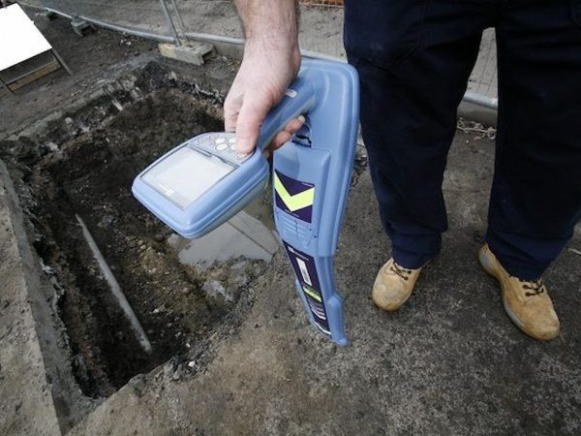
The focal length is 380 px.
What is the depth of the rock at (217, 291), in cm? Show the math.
Endpoints: (202, 287), (232, 296)
Real span ≈ 18.9 cm
Span in pixels = √((232 − 202)² + (296 − 287)²) = 31 px
Distance = focal length × real span ÷ span in pixels = 380 × 18.9 ÷ 31 = 231.7 cm
